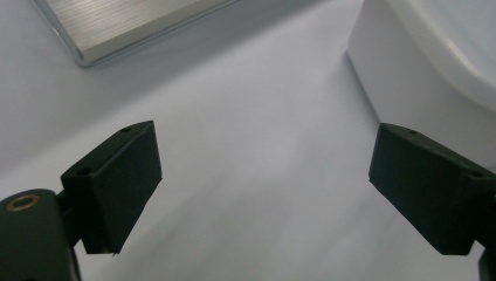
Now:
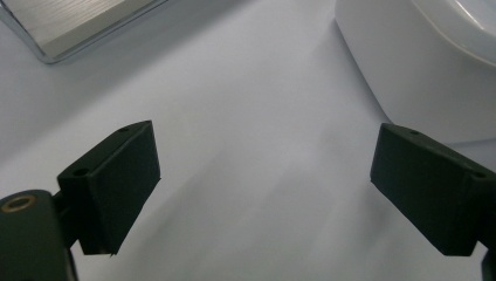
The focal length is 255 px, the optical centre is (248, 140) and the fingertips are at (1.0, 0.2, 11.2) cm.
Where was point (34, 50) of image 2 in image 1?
[74, 54]
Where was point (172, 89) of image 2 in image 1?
[198, 101]
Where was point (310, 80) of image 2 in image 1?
[321, 102]
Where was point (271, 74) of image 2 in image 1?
[287, 94]
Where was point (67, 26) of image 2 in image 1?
[106, 35]
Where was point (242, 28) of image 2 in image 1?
[263, 51]
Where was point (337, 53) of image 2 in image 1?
[347, 81]
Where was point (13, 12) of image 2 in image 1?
[58, 17]
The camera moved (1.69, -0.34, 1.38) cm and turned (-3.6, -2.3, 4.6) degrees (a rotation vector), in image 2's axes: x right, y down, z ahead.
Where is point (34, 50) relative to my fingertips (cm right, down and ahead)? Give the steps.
Match in image 1: (74, 54)
Lens distortion: small
Without the rotation = (74, 54) rotated by (3.6, 2.3, -4.6) degrees = (78, 52)
Parallax in x = 78 − 34 = 44 px
Pixels from centre = 78 − 248 = -170 px
Depth = (focal length × move right − pixels from centre × move ahead) ÷ parallax = (255 × 1.69 − (-170) × 1.38) ÷ 44 = (430.95 − (-234.6)) ÷ 44 = 665.55 ÷ 44 = 15.1 cm
Right of the camera = (x − centre x) × depth ÷ focal length = (34 − 248) × 15.1 ÷ 255 = -12.7 cm
Down from the camera = (y − centre y) × depth ÷ focal length = (50 − 140) × 15.1 ÷ 255 = -5.3 cm
From the fingertips = (right, down, depth) − fingertips = (-12.7, -5.3, 15.1) − (1.0, 0.2, 11.2) = (-13.7, -5.5, 3.9) cm
Between the fingers? no
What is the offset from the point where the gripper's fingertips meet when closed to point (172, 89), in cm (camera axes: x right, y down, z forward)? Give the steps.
Match in image 1: (198, 101)
Lens distortion: small
Without the rotation = (198, 101) rotated by (3.6, 2.3, -4.6) degrees = (204, 89)
Parallax in x = 204 − 172 = 32 px
Pixels from centre = 204 − 248 = -44 px
Depth = (focal length × move right − pixels from centre × move ahead) ÷ parallax = (255 × 1.69 − (-44) × 1.38) ÷ 32 = (430.95 − (-60.72)) ÷ 32 = 491.67 ÷ 32 = 15.4 cm
Right of the camera = (x − centre x) × depth ÷ focal length = (172 − 248) × 15.4 ÷ 255 = -4.6 cm
Down from the camera = (y − centre y) × depth ÷ focal length = (89 − 140) × 15.4 ÷ 255 = -3.1 cm
From the fingertips = (right, down, depth) − fingertips = (-4.6, -3.1, 15.4) − (1.0, 0.2, 11.2) = (-5.6, -3.3, 4.2) cm
Between the fingers? no
